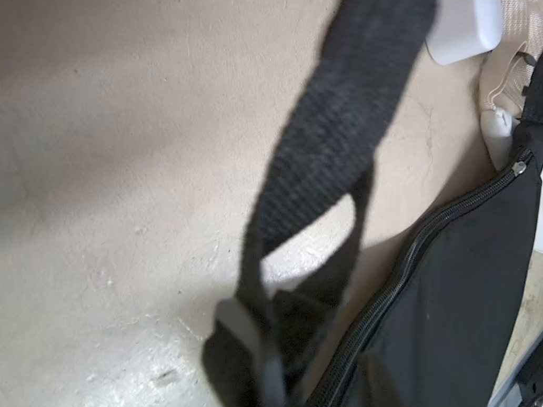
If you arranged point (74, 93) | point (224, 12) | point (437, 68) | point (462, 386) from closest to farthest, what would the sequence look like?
point (74, 93), point (224, 12), point (437, 68), point (462, 386)

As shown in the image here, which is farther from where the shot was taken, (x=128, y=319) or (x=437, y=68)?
(x=437, y=68)

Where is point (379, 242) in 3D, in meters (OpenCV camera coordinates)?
(0.075, 0.025, 0.239)

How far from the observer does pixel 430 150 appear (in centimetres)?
25.3

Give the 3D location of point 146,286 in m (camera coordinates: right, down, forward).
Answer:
(-0.057, 0.036, 0.184)

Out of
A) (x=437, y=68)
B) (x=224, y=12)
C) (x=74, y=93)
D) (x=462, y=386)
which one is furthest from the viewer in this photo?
(x=462, y=386)

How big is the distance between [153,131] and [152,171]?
1.8 centimetres

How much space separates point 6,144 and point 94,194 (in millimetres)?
35

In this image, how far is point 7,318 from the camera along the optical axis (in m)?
0.165

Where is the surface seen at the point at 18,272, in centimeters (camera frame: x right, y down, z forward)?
(-9.9, 2.5, 16.5)

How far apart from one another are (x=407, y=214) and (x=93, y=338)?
196 mm

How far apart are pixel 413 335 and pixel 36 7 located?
270 mm

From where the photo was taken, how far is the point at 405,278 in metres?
0.239

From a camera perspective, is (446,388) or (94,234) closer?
(94,234)

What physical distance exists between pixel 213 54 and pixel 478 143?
22.8cm

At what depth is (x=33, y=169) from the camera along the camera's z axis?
16.2cm

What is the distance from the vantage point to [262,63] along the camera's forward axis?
0.195 meters

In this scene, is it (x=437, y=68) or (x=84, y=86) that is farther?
(x=437, y=68)

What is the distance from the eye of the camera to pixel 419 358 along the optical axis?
0.250 metres

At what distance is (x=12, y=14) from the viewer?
153 millimetres

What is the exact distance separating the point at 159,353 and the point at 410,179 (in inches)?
7.28

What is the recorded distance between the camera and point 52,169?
16.4cm

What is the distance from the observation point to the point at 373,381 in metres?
0.072
